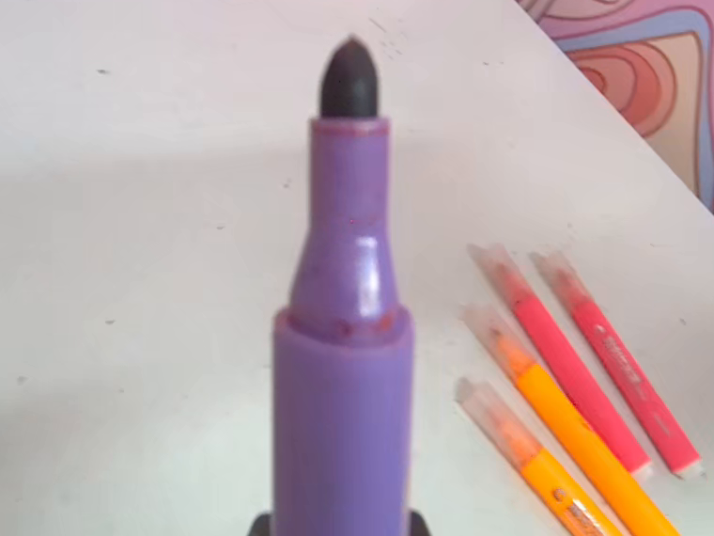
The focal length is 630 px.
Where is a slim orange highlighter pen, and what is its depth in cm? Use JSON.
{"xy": [614, 484], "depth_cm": 29.6}
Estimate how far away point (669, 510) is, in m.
0.318
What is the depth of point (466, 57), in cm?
56.4
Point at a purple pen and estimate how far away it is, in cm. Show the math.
Location: (345, 324)
Endpoints: (273, 402), (411, 406)
Size in the image = √((411 - 273)² + (406 - 402)²) = 138 px
Physical size ≈ 1.4 cm
Distance = focal length × physical size / size in the image = 630 × 1.4 / 138 = 6.4 cm
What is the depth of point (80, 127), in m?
0.288
